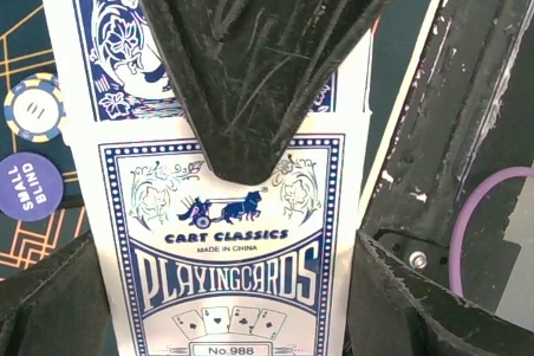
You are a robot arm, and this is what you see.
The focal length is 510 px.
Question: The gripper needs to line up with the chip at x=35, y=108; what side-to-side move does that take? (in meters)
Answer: Best guess: 0.133 m to the left.

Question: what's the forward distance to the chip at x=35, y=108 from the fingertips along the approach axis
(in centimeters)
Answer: 15.7 cm from the fingertips.

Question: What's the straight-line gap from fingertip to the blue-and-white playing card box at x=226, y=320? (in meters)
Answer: 0.024 m from the fingertips.

